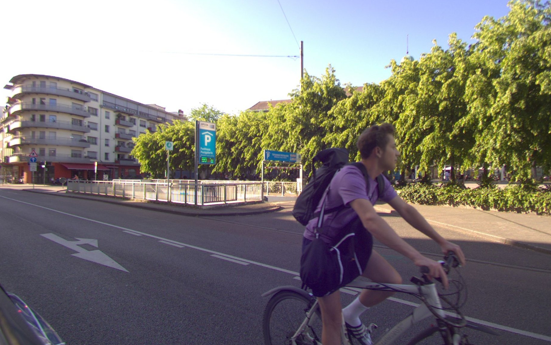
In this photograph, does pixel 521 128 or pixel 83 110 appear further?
pixel 83 110

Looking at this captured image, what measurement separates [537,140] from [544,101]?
4.44 ft

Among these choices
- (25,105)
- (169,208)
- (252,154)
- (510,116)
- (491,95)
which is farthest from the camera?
(25,105)

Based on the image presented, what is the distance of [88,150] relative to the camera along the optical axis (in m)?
57.6

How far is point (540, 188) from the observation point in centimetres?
1175

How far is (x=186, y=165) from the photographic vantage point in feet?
110

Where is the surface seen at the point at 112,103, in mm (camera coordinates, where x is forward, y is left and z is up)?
(63066, 34546, 14253)

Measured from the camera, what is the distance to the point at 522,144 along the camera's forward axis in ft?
36.0

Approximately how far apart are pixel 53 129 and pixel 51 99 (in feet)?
17.6

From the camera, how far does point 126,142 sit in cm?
6717

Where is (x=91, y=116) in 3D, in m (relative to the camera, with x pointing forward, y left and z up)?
(58.24, 36.05, 10.57)

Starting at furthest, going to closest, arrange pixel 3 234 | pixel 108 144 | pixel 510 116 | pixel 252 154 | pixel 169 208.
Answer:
1. pixel 108 144
2. pixel 252 154
3. pixel 169 208
4. pixel 510 116
5. pixel 3 234

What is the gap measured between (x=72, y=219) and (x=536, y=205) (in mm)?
16569

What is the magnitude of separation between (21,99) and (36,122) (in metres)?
6.96

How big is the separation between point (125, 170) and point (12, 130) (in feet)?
66.8

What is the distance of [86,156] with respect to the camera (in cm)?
5711

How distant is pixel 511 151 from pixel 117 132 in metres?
69.2

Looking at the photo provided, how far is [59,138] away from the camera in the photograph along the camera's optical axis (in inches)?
2061

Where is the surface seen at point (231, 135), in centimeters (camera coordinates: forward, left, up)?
(2896, 429, 354)

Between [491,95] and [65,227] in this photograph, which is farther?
[491,95]

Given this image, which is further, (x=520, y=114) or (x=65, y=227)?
(x=520, y=114)

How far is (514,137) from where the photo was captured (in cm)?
1057

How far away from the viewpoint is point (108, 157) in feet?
205
